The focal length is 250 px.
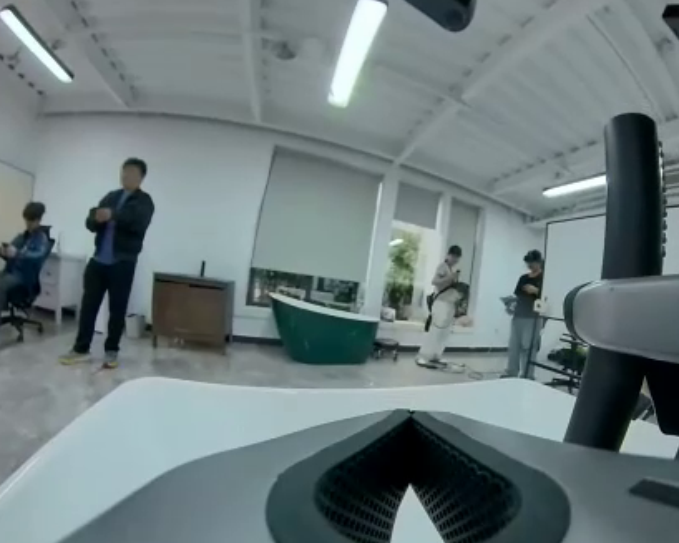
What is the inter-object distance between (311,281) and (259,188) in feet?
4.290

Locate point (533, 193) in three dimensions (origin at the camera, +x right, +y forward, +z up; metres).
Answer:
(3.060, 3.206, 1.356)

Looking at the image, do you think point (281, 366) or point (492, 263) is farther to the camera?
point (492, 263)

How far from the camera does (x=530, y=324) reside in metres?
2.048

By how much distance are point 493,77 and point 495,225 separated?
280.6 centimetres

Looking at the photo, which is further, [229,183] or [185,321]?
[229,183]

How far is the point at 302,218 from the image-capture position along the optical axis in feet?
10.564

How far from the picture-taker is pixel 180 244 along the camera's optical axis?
2.876m

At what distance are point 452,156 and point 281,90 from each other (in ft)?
7.410

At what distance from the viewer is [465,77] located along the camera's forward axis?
171.9 centimetres

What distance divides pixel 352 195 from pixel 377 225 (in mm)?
524

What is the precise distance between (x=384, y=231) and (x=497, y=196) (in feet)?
6.590

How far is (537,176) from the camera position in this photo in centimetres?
253.8

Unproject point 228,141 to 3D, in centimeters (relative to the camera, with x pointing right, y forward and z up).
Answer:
(-141.6, 296.2, 157.6)

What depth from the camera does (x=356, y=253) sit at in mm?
3380

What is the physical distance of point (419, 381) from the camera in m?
2.247

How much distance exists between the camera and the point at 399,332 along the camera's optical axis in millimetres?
3311

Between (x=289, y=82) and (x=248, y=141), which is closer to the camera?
(x=289, y=82)

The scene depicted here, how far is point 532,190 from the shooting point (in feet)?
10.304

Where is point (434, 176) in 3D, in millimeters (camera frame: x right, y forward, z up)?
(1369, 3492, 1462)

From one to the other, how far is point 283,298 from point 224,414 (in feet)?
6.876
